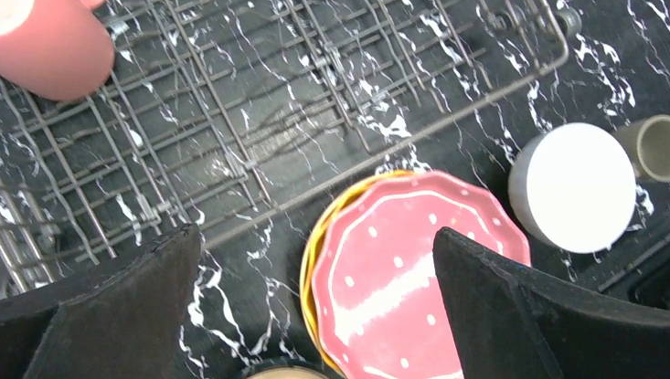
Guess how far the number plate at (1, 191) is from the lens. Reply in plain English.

No number plate in view, so I can't say.

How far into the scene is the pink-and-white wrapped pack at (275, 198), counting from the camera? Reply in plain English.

No pink-and-white wrapped pack in view, so I can't say.

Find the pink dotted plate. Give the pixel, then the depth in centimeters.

(416, 273), 34.5 centimetres

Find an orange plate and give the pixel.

(311, 264)

